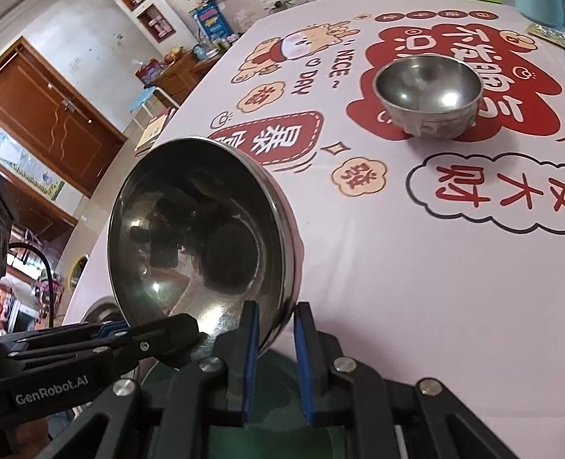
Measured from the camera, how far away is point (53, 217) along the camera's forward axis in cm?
249.9

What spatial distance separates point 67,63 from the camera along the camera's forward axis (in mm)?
2178

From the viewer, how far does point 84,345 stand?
9.8cm

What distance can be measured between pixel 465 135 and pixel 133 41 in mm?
4164

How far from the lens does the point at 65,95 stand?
2.371 meters

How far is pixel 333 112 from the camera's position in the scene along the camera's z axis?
1.104 ft

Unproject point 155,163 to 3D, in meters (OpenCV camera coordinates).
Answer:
(-0.074, -0.039, 0.152)

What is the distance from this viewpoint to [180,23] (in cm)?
194.5

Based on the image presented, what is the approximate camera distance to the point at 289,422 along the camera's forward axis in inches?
6.57

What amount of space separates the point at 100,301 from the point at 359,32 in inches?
23.95

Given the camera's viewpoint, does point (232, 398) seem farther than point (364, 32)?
No

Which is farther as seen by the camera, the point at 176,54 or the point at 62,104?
the point at 62,104

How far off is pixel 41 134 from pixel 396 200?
3664 mm

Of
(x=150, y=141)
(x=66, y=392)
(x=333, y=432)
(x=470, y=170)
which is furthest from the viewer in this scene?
(x=150, y=141)

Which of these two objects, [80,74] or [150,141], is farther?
[80,74]

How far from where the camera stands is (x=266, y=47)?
22.54 inches

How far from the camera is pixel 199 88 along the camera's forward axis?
24.16 inches

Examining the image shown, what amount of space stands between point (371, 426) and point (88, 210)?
339.9cm

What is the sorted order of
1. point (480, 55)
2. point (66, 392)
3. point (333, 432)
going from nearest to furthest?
point (66, 392) < point (333, 432) < point (480, 55)

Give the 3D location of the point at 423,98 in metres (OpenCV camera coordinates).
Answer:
(0.144, -0.133, 0.240)

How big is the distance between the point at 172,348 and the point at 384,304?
0.150 meters

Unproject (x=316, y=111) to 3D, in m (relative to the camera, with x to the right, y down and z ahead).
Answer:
(0.045, -0.156, 0.352)

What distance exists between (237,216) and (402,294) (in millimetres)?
133
